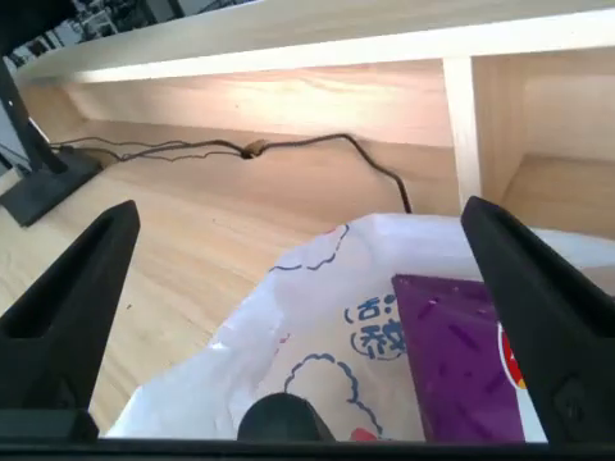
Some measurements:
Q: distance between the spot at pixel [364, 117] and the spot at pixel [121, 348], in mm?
371 millimeters
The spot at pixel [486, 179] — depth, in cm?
33.4 centimeters
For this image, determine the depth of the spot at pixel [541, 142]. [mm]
380 millimeters
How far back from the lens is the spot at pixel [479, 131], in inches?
12.0 inches
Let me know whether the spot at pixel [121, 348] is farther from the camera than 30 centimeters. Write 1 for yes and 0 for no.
1
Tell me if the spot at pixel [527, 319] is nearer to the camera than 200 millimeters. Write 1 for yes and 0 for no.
1
